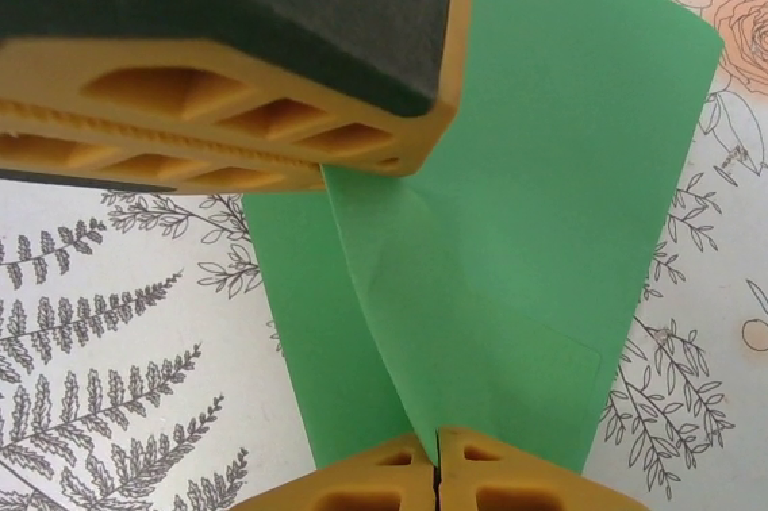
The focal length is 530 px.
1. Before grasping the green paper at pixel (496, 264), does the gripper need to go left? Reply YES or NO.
NO.
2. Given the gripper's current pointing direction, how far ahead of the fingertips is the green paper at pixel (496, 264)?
4.1 centimetres.
